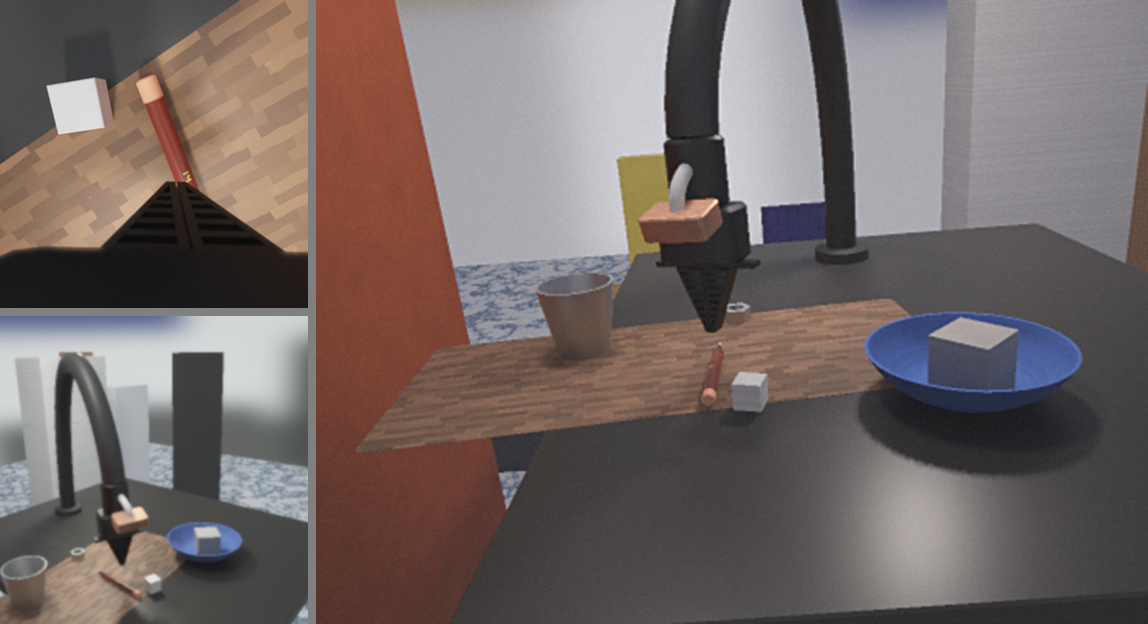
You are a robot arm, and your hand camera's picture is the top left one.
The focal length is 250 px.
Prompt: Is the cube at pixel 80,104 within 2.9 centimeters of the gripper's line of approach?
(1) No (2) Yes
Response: 1

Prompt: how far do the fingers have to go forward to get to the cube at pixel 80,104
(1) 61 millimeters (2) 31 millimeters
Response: 2

